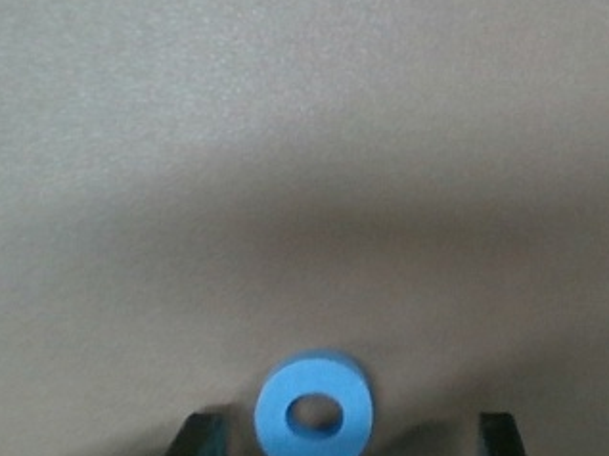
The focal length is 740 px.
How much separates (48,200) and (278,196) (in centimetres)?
4.7

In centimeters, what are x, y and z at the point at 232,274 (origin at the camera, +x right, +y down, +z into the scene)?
(-1.5, 1.0, 16.1)

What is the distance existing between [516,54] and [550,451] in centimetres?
8.9

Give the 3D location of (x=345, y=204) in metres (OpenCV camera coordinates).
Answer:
(0.009, -0.005, 0.159)

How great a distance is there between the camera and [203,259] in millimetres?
161

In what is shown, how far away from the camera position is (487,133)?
15.7 cm

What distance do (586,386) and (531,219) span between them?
4.0 centimetres

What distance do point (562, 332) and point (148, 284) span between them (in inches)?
3.56

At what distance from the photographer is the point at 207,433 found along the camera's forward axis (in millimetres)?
155

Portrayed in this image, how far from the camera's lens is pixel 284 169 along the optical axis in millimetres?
158

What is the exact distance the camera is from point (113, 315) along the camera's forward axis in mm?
163

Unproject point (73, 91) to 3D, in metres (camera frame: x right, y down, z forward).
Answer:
(-0.047, -0.028, 0.157)

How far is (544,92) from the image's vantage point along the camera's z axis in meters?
0.155

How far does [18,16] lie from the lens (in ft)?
0.510

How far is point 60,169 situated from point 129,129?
0.053 ft

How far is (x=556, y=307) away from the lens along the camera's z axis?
161mm

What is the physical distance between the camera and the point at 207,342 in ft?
0.536
